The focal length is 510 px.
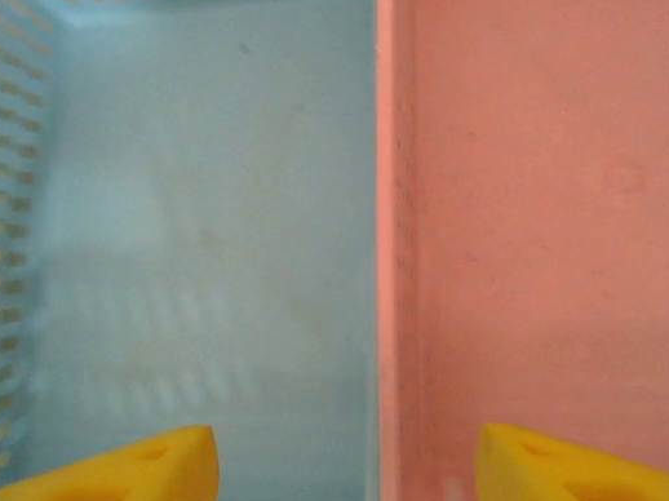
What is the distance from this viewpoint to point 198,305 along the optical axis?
0.268 meters

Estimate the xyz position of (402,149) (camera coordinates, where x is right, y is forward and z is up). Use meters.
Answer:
(0.026, 0.197, 0.039)

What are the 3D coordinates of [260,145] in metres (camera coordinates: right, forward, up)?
(-0.040, 0.273, 0.056)

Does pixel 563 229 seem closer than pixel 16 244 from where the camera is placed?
Yes

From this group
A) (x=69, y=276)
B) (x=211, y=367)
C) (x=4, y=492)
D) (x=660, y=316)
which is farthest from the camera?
(x=69, y=276)

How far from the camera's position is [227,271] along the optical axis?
267 millimetres

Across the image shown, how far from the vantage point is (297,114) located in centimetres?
27.1

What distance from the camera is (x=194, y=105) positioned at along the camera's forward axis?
0.933 ft

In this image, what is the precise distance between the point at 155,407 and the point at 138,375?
2.0 cm

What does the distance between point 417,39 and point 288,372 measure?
183 millimetres

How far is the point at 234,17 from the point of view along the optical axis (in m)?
0.285

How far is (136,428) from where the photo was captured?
0.266m

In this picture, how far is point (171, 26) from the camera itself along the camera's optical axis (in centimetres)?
29.3

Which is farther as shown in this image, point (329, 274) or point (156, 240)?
point (156, 240)

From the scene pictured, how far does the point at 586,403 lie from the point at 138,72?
11.52 inches

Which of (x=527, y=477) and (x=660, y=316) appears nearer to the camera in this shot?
(x=527, y=477)

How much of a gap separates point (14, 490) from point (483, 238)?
21.5 centimetres

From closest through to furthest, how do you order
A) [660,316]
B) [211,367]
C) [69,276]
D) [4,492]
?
[4,492] → [660,316] → [211,367] → [69,276]

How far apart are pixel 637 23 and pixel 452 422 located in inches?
8.29

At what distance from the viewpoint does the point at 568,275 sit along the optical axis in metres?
0.235

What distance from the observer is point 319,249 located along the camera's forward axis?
0.258m

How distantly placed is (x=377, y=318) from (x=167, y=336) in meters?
0.147

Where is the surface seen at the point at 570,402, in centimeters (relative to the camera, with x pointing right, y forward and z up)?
(10.7, 22.7, -6.9)
